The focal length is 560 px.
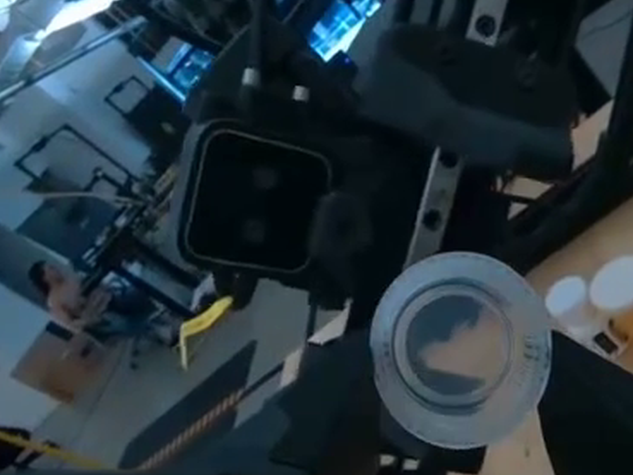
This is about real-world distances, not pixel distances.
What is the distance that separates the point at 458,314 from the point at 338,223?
93 mm

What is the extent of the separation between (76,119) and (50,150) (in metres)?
0.387

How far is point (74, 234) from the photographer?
14.834 ft

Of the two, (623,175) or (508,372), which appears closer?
(508,372)

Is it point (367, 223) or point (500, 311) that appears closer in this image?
point (500, 311)

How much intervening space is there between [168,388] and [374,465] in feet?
14.487

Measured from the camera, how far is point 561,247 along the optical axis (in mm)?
523

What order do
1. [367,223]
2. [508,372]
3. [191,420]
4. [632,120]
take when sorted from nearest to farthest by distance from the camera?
1. [508,372]
2. [367,223]
3. [632,120]
4. [191,420]

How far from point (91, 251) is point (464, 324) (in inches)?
188.54

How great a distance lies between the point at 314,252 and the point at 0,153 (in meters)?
5.671

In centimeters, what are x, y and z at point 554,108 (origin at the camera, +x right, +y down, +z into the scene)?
(6.8, -3.7, 15.2)

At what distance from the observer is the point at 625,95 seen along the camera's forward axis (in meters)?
0.451

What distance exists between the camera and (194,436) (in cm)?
325.5

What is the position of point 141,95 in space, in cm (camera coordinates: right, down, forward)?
(-151.4, -125.5, 528.5)

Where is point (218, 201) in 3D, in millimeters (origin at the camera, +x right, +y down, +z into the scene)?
(-30, -11, 182)

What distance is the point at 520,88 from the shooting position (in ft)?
0.505

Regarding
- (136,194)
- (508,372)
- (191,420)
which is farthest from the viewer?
(136,194)

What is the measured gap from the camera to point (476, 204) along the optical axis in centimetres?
18.2

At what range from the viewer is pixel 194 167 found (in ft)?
0.593

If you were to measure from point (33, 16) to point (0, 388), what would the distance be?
3313mm

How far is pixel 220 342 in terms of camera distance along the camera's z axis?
4.035m

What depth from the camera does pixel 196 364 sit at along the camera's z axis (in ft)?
13.502

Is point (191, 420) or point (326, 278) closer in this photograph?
point (326, 278)
